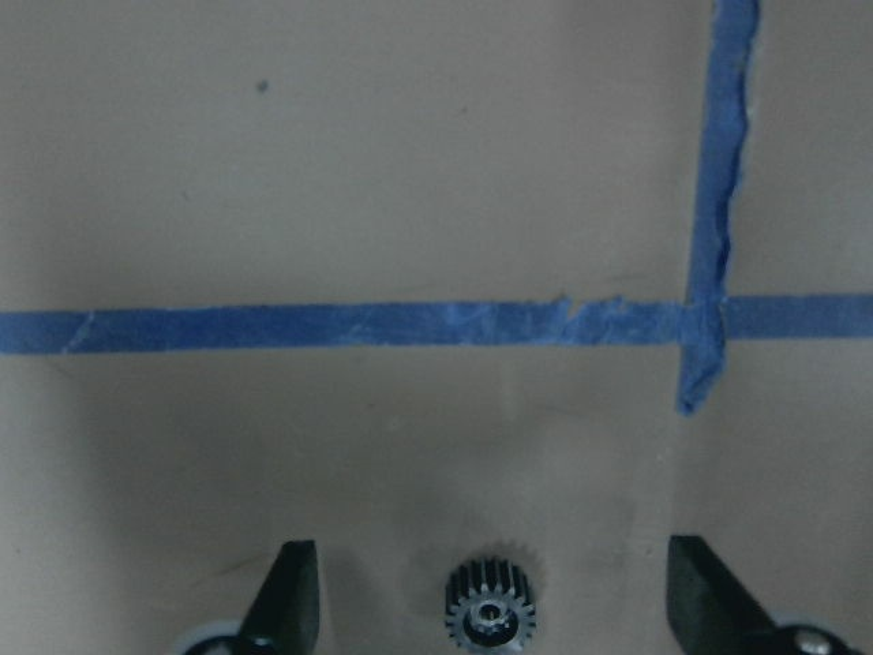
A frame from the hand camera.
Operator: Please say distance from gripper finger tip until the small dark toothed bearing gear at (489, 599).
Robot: around 1.1 centimeters
